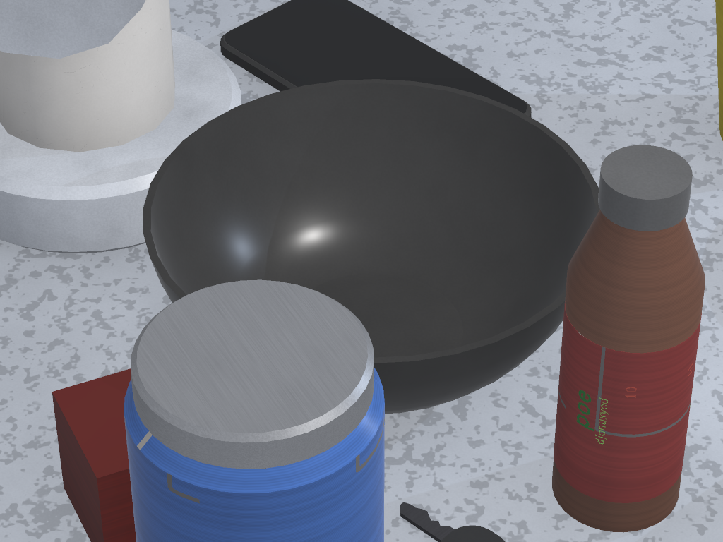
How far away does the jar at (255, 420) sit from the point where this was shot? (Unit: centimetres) 66.4 cm
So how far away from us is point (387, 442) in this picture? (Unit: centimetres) 83.5 cm
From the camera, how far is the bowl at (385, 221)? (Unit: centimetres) 91.6 cm
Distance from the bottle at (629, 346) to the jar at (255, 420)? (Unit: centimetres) 14.6 cm
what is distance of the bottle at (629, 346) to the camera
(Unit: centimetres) 74.2 cm
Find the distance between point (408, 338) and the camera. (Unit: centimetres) 87.4 cm
